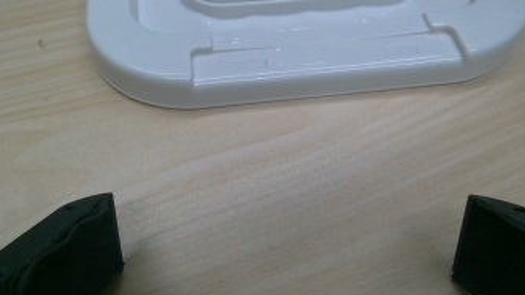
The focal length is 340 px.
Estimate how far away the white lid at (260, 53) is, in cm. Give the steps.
Real span ≈ 14.4 cm
Edge pixels: (95, 53), (506, 53)
Span in the image = 506 - 95 = 411 px
Depth = focal length * real span / span in the image = 340 * 14.4 / 411 = 11.9 cm
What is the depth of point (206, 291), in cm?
9.4
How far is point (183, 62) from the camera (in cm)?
11.4
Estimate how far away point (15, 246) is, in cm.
6.2
